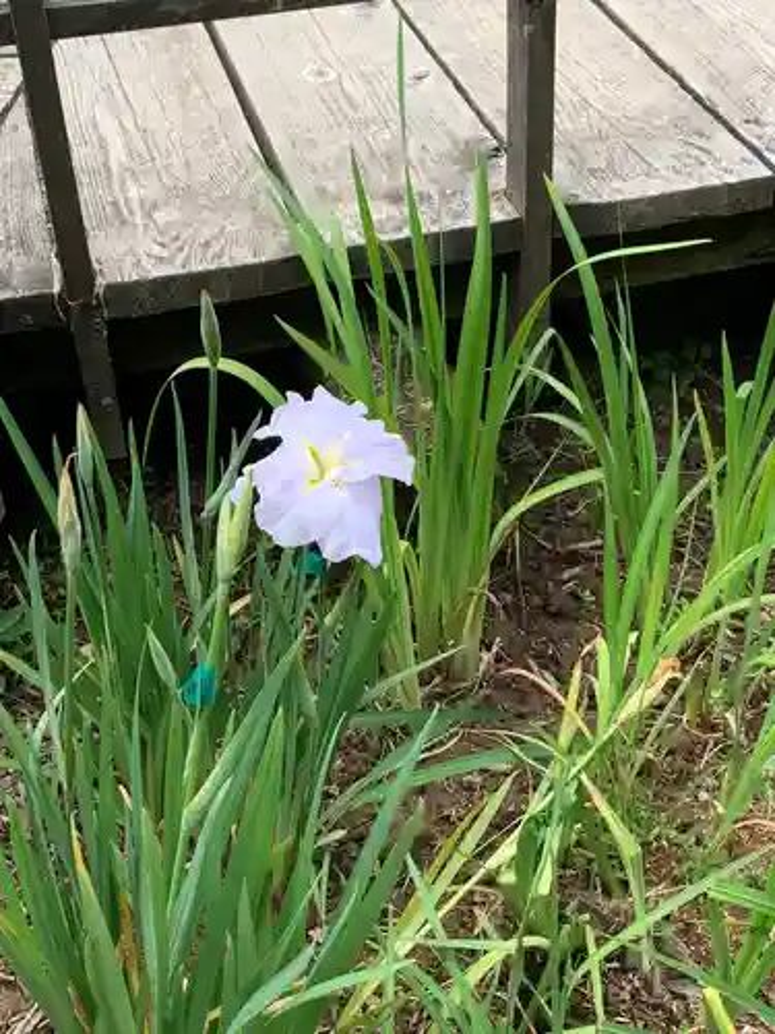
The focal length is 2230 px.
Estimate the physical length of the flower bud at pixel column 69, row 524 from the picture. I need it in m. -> about 0.08 m
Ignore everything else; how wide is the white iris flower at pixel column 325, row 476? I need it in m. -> about 0.14 m
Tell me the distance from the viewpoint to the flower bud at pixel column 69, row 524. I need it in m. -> about 1.69 m
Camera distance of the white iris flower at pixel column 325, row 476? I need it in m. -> about 1.74 m
